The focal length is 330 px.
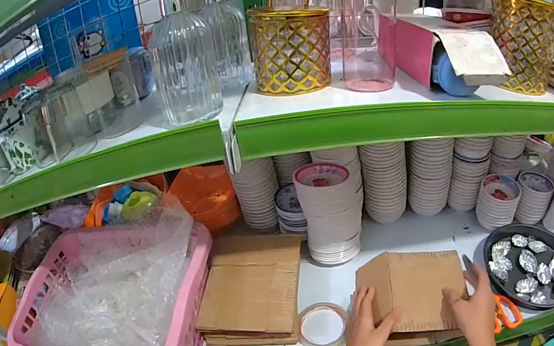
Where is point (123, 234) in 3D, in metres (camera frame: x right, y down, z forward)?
(-0.304, 0.105, 0.589)

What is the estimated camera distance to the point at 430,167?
61.9cm

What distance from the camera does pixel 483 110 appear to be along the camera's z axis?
0.322m

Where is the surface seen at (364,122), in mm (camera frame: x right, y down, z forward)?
(90, -54, 339)

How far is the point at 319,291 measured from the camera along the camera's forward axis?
22.50 inches

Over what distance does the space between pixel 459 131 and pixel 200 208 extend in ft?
1.834

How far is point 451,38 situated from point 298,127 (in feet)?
0.657

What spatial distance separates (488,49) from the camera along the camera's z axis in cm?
30.5

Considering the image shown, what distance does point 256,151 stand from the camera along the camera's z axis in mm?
364

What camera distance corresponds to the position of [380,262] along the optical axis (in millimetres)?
543

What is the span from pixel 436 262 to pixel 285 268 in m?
0.258

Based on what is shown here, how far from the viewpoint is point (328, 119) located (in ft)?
1.126

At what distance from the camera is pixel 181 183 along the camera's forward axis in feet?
2.485

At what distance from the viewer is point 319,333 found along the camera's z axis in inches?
19.36

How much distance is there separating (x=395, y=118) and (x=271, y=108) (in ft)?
0.455

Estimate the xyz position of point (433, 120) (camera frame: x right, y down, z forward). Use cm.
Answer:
(16.8, -6.2, 33.2)
